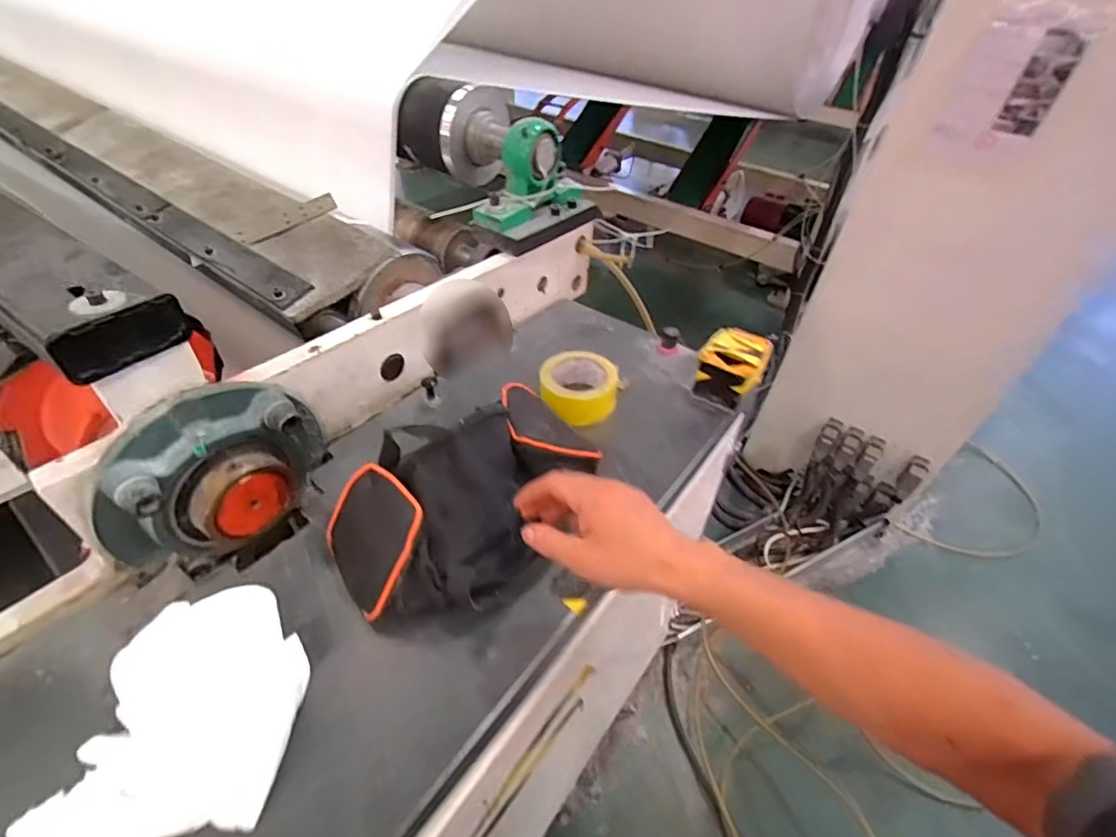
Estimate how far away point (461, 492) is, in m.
0.513
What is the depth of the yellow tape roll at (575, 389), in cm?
74.0
